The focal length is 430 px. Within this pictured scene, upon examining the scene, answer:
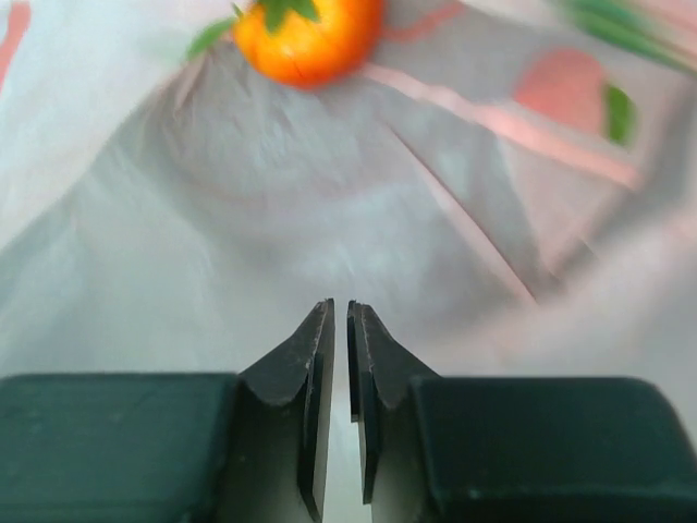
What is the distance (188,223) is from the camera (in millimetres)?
286

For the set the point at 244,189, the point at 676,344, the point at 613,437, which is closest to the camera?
the point at 613,437

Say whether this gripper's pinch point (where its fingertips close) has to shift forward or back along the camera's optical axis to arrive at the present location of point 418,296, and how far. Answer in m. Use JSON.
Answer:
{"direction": "forward", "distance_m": 0.098}

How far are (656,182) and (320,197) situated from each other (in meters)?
0.178

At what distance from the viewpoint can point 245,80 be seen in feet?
0.870

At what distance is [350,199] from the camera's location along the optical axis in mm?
254

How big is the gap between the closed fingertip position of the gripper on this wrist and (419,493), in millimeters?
109

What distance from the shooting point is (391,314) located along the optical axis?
254 mm

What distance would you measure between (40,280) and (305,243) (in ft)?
0.728

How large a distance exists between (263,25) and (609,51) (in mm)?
182

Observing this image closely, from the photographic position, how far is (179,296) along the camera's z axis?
29.4 centimetres

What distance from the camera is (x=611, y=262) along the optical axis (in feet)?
0.714

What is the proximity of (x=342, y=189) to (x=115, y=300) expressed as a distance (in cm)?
18.9

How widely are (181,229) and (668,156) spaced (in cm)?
28.5

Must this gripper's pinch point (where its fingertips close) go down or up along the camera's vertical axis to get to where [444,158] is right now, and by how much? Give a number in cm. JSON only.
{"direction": "up", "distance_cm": 7.5}

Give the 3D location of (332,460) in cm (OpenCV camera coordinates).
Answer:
(-1.1, 12.9, 27.5)

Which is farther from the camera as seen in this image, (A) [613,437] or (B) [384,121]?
(B) [384,121]

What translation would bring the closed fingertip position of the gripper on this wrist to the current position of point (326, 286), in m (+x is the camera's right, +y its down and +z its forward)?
(-0.012, -0.003, 0.114)

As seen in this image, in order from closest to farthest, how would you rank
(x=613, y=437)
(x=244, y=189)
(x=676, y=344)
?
(x=613, y=437) < (x=676, y=344) < (x=244, y=189)

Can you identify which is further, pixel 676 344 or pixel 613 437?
pixel 676 344

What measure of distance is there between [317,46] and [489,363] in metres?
0.200

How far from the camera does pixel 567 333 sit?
227 mm

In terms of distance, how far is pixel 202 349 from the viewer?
0.293 m

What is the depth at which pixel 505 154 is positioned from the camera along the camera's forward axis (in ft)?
0.747

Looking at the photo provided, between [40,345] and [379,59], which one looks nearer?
[379,59]

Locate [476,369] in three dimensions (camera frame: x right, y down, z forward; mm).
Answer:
(72, 62, 244)

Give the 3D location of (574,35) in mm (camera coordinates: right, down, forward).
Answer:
(115, -115, 216)
